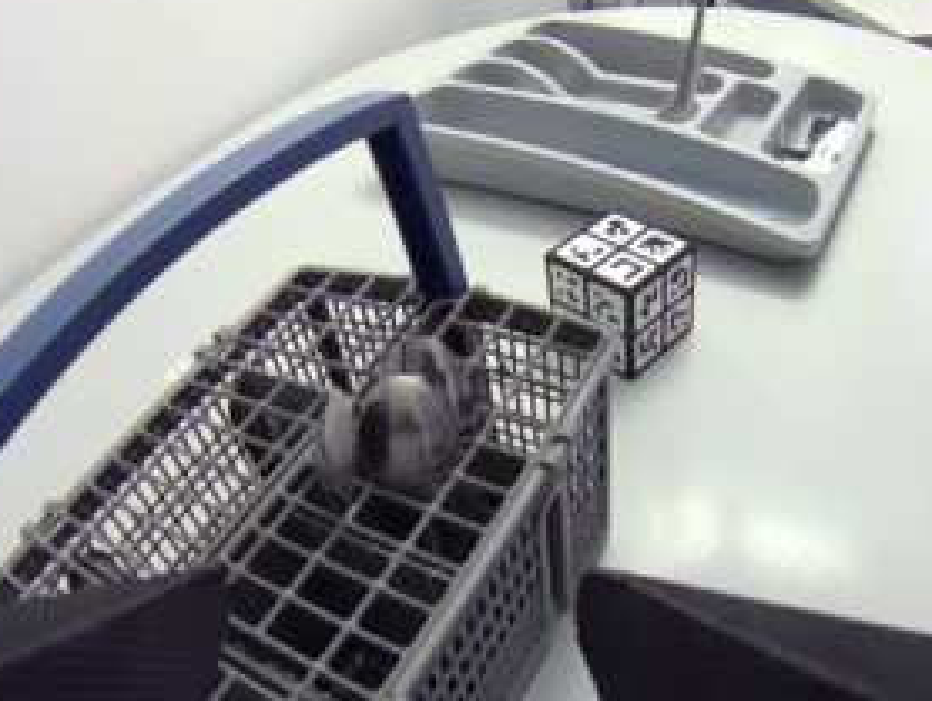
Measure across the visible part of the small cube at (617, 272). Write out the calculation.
Real span ≈ 8.3 cm
Endpoints: (577, 232), (681, 336)
Span in pixels = √((681 - 577)² + (336 - 232)²) = 147 px
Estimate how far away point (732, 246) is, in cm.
46.4
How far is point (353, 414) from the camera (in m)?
0.221
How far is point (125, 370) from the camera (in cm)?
51.1
